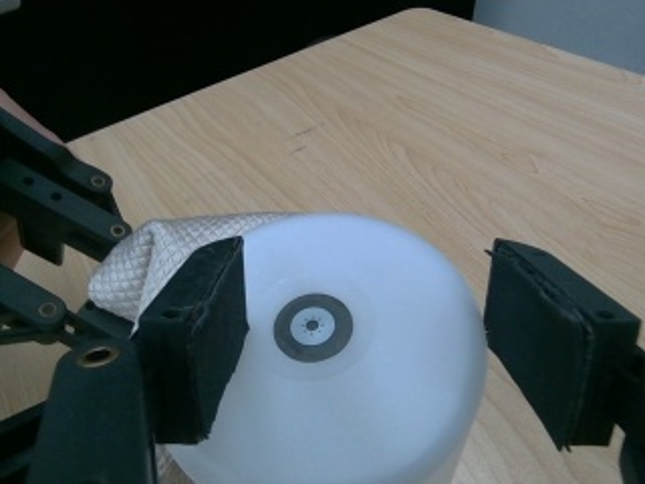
Measure the straight-line distance from the point at x=629, y=188 to the cloth at x=150, y=263.
I'd say 31.0 cm.
How far into the scene is the point at x=571, y=410, counting from the camera?
Around 7.1 cm.
Report the depth value at the point at x=265, y=366.
It's 9.0 cm away.
